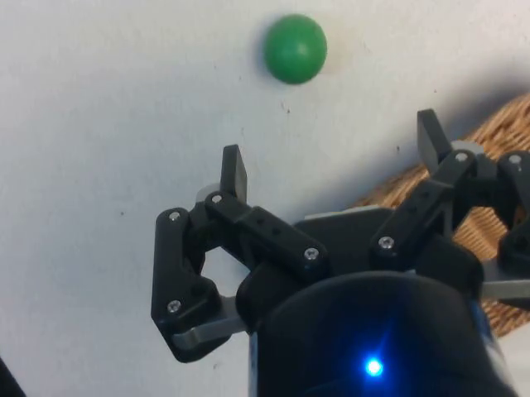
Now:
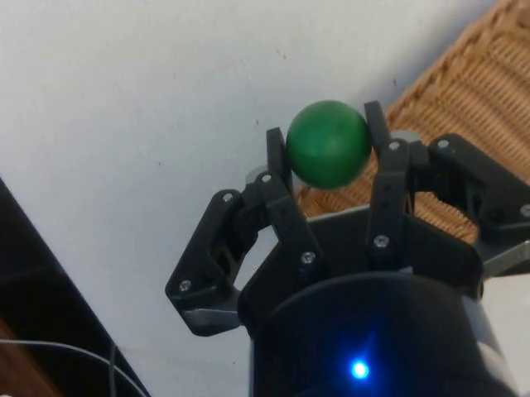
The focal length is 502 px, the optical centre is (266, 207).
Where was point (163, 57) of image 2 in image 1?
[148, 99]
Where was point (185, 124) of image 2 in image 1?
[162, 173]
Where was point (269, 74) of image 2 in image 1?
[269, 128]
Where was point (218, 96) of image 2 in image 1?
[206, 146]
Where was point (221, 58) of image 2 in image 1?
[217, 107]
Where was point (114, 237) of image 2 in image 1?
[51, 291]
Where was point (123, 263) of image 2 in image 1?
[57, 319]
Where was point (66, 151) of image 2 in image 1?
[4, 193]
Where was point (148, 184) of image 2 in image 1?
[104, 234]
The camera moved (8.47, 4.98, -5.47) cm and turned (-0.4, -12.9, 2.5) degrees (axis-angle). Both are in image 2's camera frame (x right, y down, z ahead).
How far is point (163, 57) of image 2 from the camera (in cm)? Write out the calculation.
Same point in image 1: (148, 99)
Lens distortion: small
With the camera's turn undone = (148, 99) rotated by (0.4, 12.9, -2.5) degrees = (258, 101)
Parallax in x = 258 - 163 = 95 px
Pixels from centre = 258 - 266 = -8 px
Depth = (focal length · move right - pixels from centre · move ahead) / parallax = (502 · 8.47 - (-8) · (-5.47)) / 95 = (4251.94 - 43.76) / 95 = 4208.18 / 95 = 44.3 cm
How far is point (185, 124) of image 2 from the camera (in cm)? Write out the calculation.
Same point in image 1: (162, 173)
Lens distortion: small
With the camera's turn undone = (162, 173) rotated by (0.4, 12.9, -2.5) degrees = (275, 172)
Parallax in x = 275 - 185 = 90 px
Pixels from centre = 275 - 266 = 9 px
Depth = (focal length · move right - pixels from centre · move ahead) / parallax = (502 · 8.47 - 9 · (-5.47)) / 90 = (4251.94 - (-49.23)) / 90 = 4301.17 / 90 = 47.8 cm
